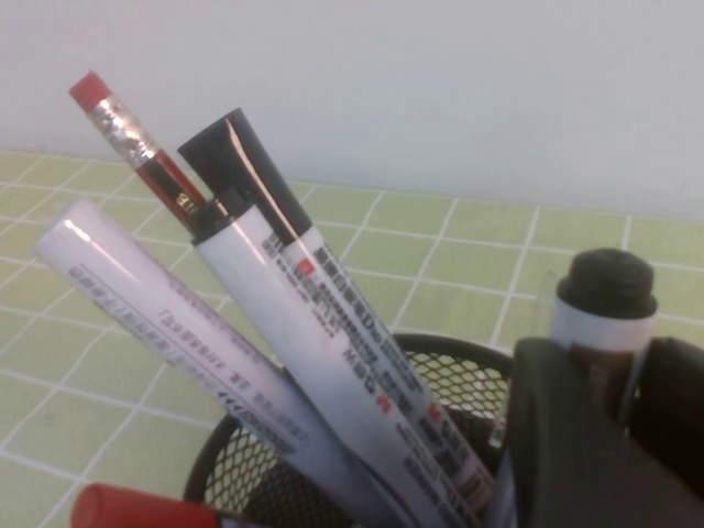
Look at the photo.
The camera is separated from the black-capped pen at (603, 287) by 11.2 cm.
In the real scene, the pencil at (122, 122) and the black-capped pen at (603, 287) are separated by 9.5 cm, point to point.
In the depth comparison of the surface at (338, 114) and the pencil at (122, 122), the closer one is the pencil at (122, 122).
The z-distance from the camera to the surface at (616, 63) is 34.2 cm.
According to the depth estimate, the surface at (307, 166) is 45.8 cm from the camera.
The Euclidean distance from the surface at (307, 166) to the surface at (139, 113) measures 13.1 cm.
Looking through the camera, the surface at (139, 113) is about 48.2 cm away.
